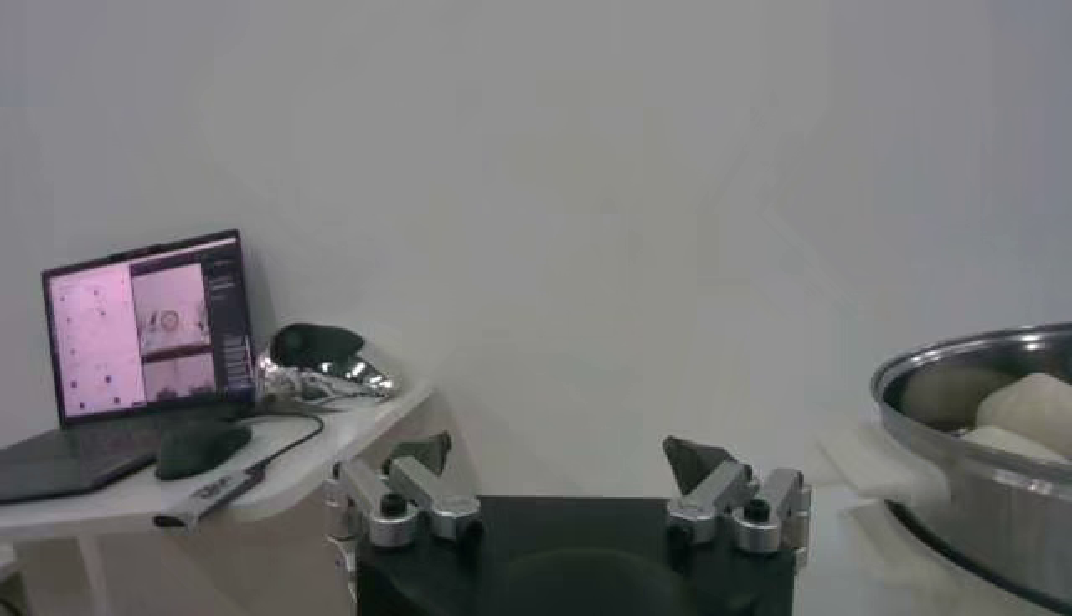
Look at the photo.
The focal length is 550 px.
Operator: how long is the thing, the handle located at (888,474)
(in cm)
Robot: About 7.6 cm.
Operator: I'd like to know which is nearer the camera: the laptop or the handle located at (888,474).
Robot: The handle.
